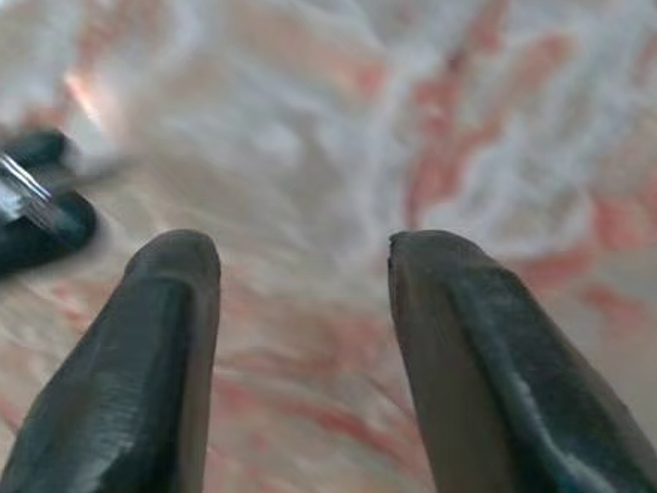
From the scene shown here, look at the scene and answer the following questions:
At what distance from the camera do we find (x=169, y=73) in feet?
1.004

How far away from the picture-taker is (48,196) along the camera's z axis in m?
0.138

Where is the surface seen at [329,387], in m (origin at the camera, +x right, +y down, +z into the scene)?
(0.000, 0.099, 0.430)

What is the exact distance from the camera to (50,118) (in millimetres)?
333

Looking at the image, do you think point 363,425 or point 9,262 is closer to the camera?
point 9,262

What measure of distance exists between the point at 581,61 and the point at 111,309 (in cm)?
26.3

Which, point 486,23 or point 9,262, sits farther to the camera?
point 486,23

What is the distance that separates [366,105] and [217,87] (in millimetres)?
78

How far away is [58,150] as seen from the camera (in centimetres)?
14.2

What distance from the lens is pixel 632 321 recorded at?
0.356m

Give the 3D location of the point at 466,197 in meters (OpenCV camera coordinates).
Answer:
(0.073, -0.026, 0.323)

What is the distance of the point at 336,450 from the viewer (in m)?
0.471

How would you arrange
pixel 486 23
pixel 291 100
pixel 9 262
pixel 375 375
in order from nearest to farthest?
pixel 9 262 < pixel 486 23 < pixel 291 100 < pixel 375 375

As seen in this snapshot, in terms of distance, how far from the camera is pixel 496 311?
2.75 inches

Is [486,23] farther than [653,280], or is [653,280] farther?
[653,280]

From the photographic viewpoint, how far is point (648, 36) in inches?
10.40

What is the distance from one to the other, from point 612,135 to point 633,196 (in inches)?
1.48

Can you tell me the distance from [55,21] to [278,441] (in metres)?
0.339

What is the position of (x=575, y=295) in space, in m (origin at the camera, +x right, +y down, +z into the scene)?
(0.140, 0.027, 0.350)

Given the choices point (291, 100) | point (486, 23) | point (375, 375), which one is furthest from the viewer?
point (375, 375)

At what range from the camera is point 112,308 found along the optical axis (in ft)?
0.232

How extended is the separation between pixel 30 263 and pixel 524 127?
9.33 inches
